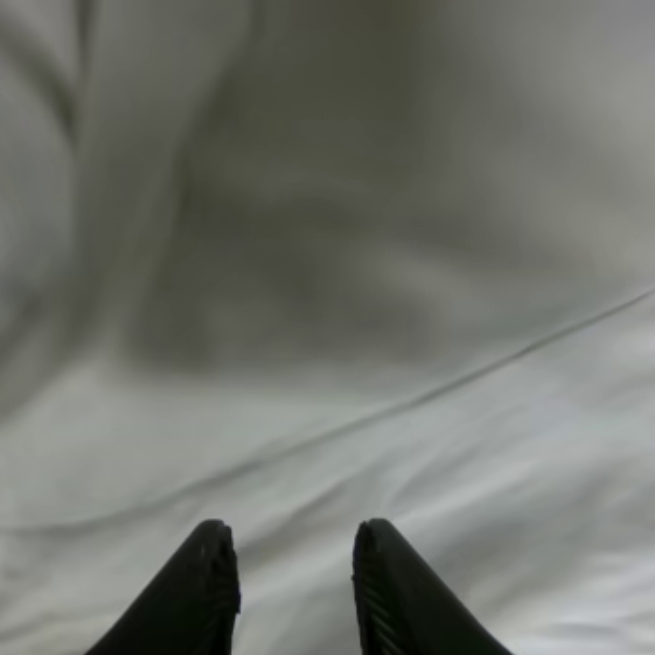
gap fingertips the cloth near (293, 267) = 65 mm
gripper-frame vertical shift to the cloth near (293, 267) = up: 26 mm
